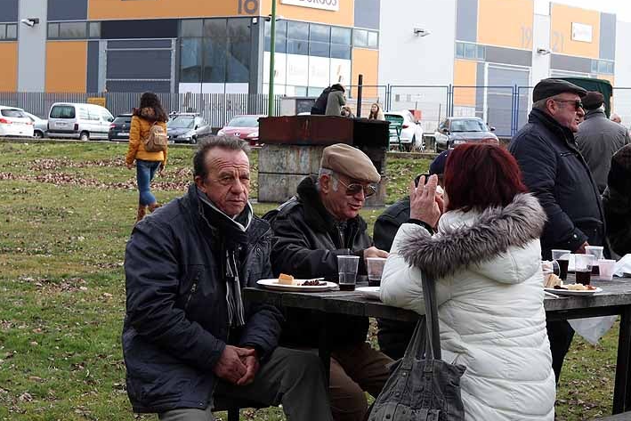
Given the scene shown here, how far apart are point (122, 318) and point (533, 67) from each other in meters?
53.3

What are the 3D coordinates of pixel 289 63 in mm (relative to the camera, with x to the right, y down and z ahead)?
(-1078, -6150, 50331)

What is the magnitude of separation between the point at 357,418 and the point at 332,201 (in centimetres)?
91

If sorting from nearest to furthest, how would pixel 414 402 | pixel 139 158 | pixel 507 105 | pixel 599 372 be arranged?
pixel 414 402
pixel 599 372
pixel 139 158
pixel 507 105

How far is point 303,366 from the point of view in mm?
4686

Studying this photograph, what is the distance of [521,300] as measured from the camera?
4099 mm

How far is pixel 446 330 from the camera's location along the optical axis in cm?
409

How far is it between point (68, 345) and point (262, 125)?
33.6 feet

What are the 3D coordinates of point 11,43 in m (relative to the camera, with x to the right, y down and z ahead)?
(-14.46, -7.98, 58.00)

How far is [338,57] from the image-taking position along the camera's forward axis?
170 ft

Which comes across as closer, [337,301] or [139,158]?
[337,301]

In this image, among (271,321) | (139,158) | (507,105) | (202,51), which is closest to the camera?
(271,321)

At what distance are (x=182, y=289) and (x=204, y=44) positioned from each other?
48057 millimetres

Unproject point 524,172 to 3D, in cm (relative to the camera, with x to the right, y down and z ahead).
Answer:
(104, -19, 590)

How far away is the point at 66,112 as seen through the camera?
43176 mm

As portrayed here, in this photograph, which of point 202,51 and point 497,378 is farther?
point 202,51

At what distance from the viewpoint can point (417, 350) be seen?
4.12 m

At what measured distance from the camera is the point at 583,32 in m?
61.9

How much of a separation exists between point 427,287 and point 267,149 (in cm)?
1406

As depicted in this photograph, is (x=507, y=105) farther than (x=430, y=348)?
Yes

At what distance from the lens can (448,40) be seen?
55.7 metres

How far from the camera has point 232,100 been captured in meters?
49.2

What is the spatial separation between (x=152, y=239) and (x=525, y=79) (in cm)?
5689
